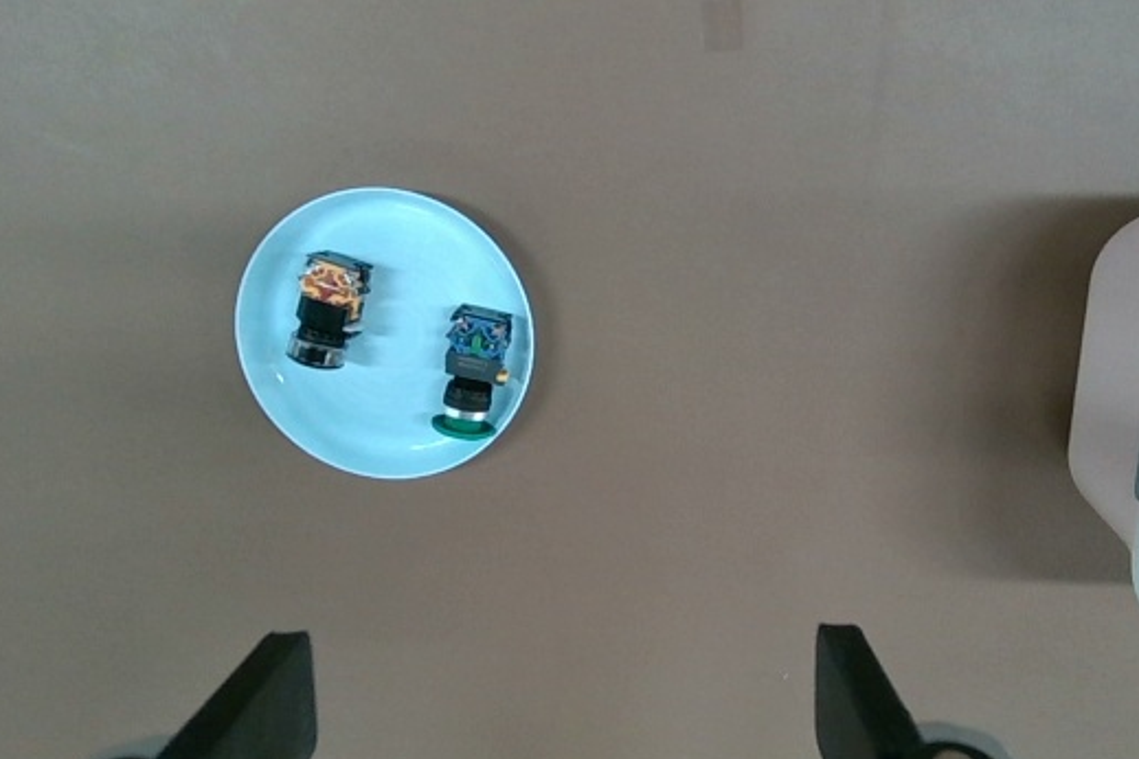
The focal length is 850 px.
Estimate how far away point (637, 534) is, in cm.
56.5
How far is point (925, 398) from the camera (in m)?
0.538
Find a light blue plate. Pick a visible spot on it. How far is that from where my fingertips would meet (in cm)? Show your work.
Where the fingertips would meet: pixel (570, 644), depth ~ 16.4 cm
Light blue plate: pixel (361, 417), depth ~ 55.0 cm
Forward = object depth - fingertip depth = 55.0 - 16.4 = 38.6 cm
Right of the fingertips ~ -16.0 cm
Down from the fingertips ~ -0.1 cm
Total distance = sqrt(forward**2 + right**2 + down**2) = sqrt(38.6**2 + (-16.0)**2 + (-0.1)**2) = 41.8 cm
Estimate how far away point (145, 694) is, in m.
0.605
